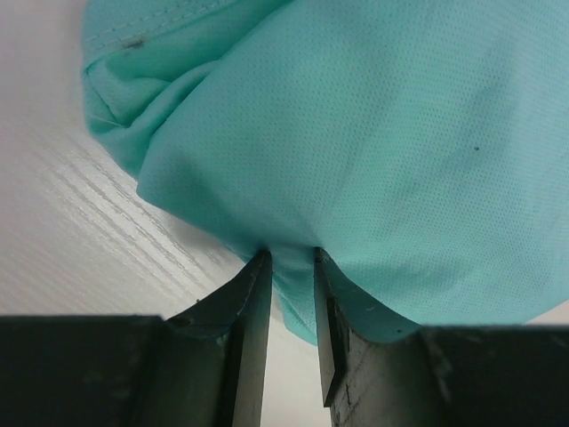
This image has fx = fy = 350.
What depth does the camera see the surface at (233, 282) at? Roughly is fine. It's roughly 10 cm from the lens.
Compute the depth of the teal-green t-shirt at pixel (400, 133) in camera coordinates. Roughly is fine. Depth: 13 cm.
Please tell me the depth of the surface at (416, 204) as seen from the camera. Roughly is fine. I'd say 14 cm.
Could you check if the surface at (20, 51) is closer to the camera than 6 cm? Write 1 for yes and 0 for no. 0
Tell me the distance from the viewpoint to the surface at (210, 60). Roughly is fine. Approximately 11 cm.
